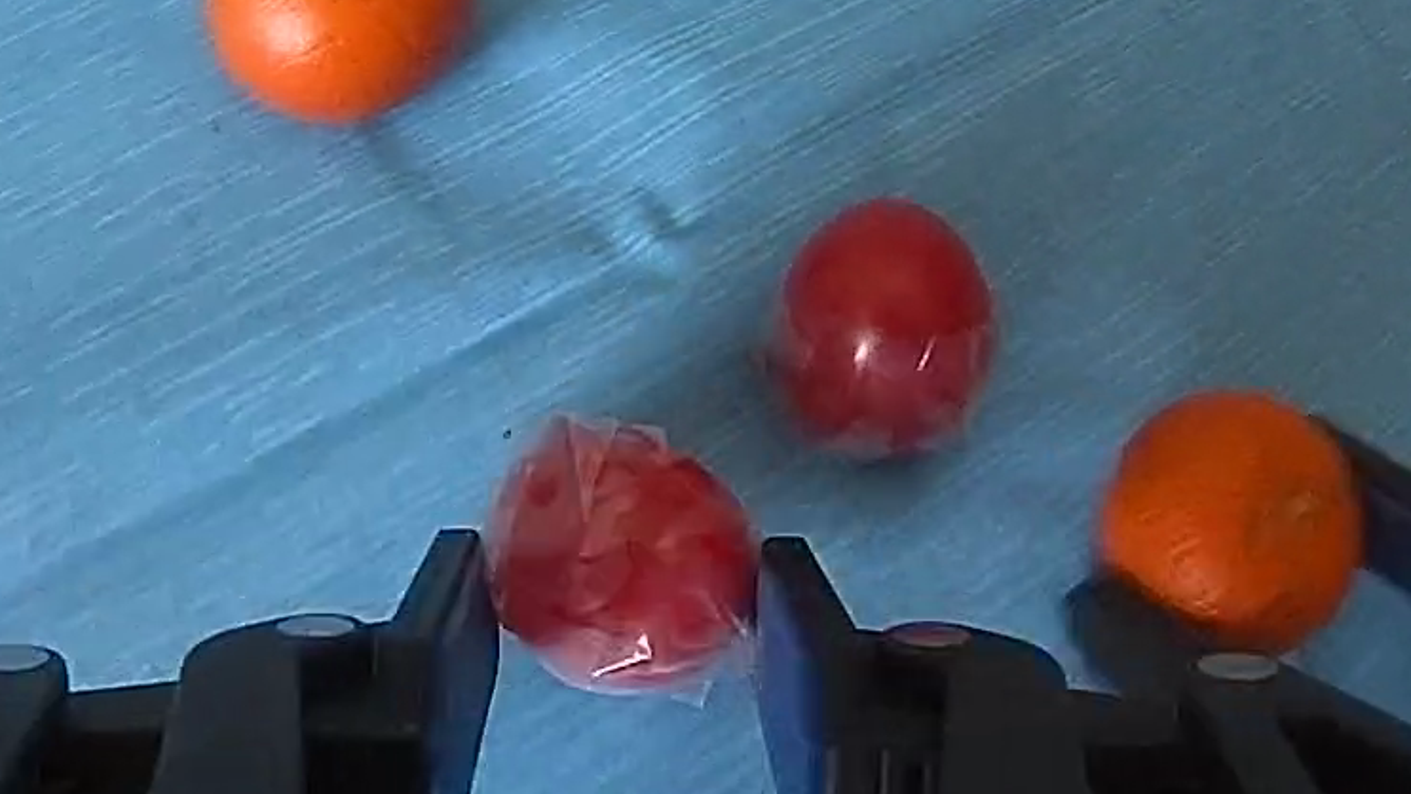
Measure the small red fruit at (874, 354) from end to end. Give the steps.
Real span: about 3.2 cm
Edge pixels: (837, 449), (932, 211)
Apparent span = sqrt((932 - 837)^2 + (449 - 211)^2) = 256 px
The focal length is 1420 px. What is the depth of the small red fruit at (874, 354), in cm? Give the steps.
Distance = focal length * real span / apparent span = 1420 * 3.2 / 256 = 17.8 cm
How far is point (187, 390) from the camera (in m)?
0.180
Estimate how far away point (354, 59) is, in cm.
18.5
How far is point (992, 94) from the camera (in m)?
0.212
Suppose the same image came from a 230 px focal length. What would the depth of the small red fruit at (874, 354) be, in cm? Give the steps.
Distance = focal length * real span / apparent span = 230 * 3.2 / 256 = 2.9 cm
